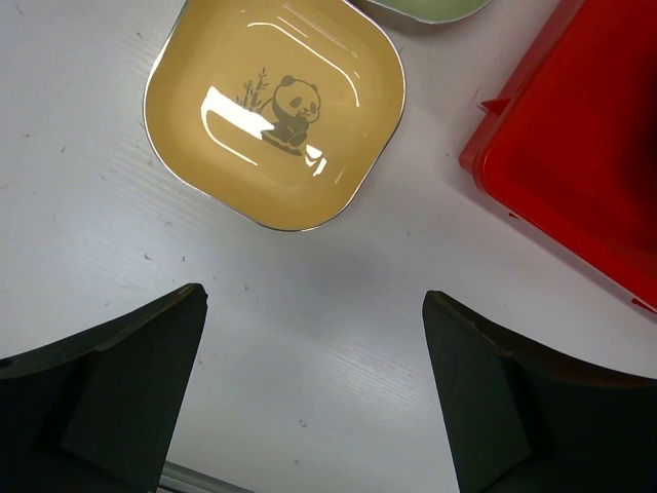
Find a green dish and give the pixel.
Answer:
[426,9]

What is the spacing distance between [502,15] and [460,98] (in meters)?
0.061

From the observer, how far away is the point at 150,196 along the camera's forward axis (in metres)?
0.285

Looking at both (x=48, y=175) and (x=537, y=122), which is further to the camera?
(x=537, y=122)

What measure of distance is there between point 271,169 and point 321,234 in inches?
2.38

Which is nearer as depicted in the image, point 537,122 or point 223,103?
point 223,103

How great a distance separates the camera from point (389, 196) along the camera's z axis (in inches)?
11.92

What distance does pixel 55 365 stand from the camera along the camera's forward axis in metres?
0.074

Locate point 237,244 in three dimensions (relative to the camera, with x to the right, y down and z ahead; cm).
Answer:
(-6.8, -0.4, 30.1)

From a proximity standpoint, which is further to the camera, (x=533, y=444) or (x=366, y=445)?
(x=366, y=445)

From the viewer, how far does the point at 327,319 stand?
0.324 meters

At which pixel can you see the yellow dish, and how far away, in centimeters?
(272, 103), 27.5 centimeters

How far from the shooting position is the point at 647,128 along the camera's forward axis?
0.307 m

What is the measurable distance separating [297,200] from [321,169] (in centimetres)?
2.8

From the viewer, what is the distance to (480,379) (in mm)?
92

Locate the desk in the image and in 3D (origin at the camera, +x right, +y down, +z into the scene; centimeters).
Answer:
(329, 340), at (0.0, 7.3, 32.8)

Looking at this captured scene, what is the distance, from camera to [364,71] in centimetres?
26.6

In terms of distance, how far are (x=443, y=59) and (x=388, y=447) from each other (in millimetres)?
324

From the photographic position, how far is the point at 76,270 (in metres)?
0.293

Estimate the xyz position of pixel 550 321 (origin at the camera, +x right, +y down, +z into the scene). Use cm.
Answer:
(19.2, 6.2, 34.6)
